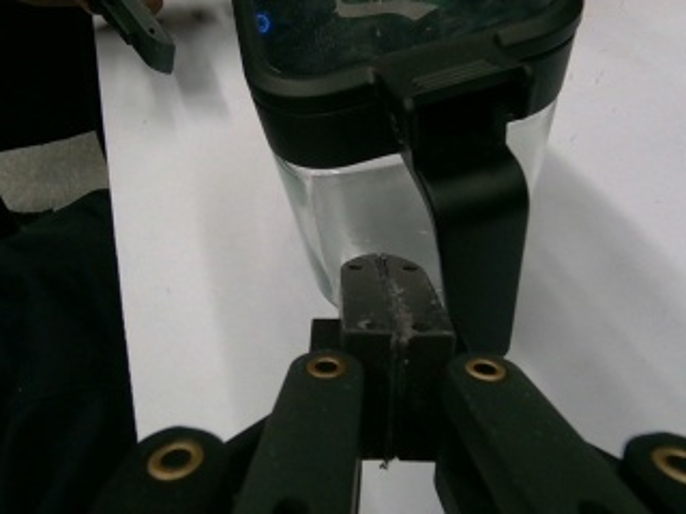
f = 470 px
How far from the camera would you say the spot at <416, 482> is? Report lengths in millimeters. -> 126 mm.
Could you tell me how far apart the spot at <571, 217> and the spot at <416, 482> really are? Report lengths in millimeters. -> 110 mm.
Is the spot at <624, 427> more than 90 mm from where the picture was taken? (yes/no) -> Yes.
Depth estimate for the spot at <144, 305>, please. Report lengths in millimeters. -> 178 mm.
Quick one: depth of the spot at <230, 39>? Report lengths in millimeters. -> 304 mm.
